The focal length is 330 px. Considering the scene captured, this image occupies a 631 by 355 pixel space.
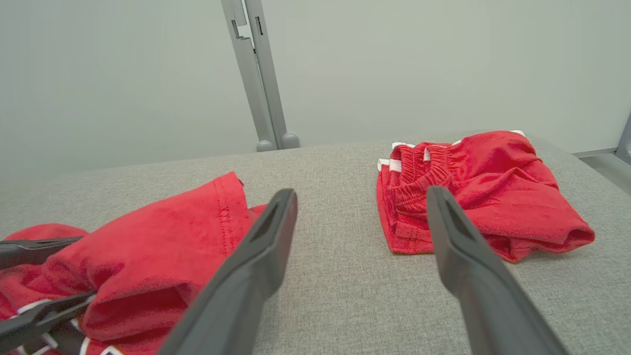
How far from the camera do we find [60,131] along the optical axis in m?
0.760

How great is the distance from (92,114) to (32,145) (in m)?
0.175

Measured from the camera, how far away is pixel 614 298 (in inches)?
7.94

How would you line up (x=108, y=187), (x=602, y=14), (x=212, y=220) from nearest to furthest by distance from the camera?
(x=212, y=220) → (x=108, y=187) → (x=602, y=14)

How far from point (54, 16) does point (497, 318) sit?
845 millimetres

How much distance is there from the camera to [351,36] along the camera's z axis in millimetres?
665

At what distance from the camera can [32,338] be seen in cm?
17.6

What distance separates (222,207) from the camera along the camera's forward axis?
21.7 centimetres

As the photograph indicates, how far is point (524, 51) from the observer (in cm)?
68.0

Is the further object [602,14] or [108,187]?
[602,14]

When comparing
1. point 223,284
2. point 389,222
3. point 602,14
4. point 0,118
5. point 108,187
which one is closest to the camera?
point 223,284

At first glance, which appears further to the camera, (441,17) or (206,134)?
(206,134)

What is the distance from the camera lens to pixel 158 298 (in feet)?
0.588

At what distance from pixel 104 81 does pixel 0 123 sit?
0.269 meters

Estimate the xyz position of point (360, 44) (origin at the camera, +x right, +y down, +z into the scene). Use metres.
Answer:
(0.094, -0.278, 0.674)

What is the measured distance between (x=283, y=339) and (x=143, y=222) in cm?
11.2

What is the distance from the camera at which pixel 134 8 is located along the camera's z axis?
63.0 cm

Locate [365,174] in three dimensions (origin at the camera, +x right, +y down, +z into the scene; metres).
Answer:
(0.057, -0.003, 0.366)

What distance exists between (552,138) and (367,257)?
2.664 feet

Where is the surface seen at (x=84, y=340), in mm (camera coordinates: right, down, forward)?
(-122, 86, 182)

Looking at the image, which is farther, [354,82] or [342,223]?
[354,82]

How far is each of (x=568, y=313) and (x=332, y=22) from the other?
621 millimetres

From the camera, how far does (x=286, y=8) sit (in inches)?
25.16
